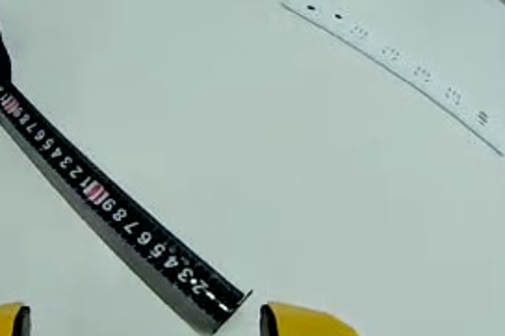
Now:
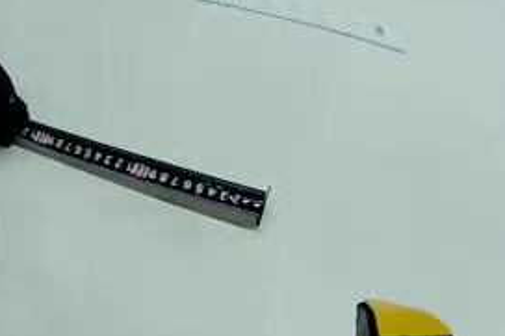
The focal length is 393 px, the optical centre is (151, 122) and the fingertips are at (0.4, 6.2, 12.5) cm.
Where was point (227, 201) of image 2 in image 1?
[185, 285]
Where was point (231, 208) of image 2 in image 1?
[185, 298]
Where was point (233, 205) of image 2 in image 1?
[190, 294]
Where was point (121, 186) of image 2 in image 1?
[68, 204]
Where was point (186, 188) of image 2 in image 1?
[141, 243]
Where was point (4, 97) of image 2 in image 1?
out of view
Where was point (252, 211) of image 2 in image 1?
[211, 315]
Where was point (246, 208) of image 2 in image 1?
[204, 307]
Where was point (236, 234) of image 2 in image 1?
[178, 332]
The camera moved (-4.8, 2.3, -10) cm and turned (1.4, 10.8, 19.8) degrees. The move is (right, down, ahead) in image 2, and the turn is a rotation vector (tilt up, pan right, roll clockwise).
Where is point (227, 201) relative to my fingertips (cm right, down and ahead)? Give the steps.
Match in image 1: (185, 285)
Lens distortion: large, but it has little effect on this depth
With the camera's turn undone = (185, 285) rotated by (-1.4, -10.8, -19.8) degrees = (167, 286)
Disparity in y = 286 − 201 = 85 px
Pixels from centre = 286 − 122 = 164 px
Depth = (focal length × move down − pixels from centre × move ahead) ÷ disparity = (393 × 2.3 − 164 × (-10)) ÷ 85 = (903.9 − (-1640)) ÷ 85 = 2543.9 ÷ 85 = 29.9 cm
Right of the camera ≈ 5.9 cm
Down from the camera ≈ 6.2 cm
Offset = (right, down, depth) − fingertips = (5.9, 6.2, 29.9) − (0.4, 6.2, 12.5) = (5.5, 0.0, 17.4) cm
Is that point where the fingertips would close? no
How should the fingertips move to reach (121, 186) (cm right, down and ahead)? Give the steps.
Match in image 1: (68, 204)
Lens distortion: small
With the camera's turn undone = (68, 204) rotated by (-1.4, -10.8, -19.8) degrees = (25, 256)
Disparity in x = 25 − 121 = -96 px
Pixels from centre = 25 − 151 = -126 px
Depth = (focal length × move right − pixels from centre × move ahead) ÷ disparity = (393 × (-4.8) − (-126) × (-10)) ÷ (-96) = (-1886.4 − 1260) ÷ (-96) = -3146.4 ÷ (-96) = 32.8 cm
Right of the camera = (x − centre x) × depth ÷ focal length = (121 − 151) × 32.8 ÷ 393 = -2.5 cm
Down from the camera = (y − centre y) × depth ÷ focal length = (186 − 122) × 32.8 ÷ 393 = 5.3 cm
Offset = (right, down, depth) − fingertips = (-2.5, 5.3, 32.8) − (0.4, 6.2, 12.5) = (-2.9, -0.9, 20.3) cm
Is that point where the fingertips would close? no
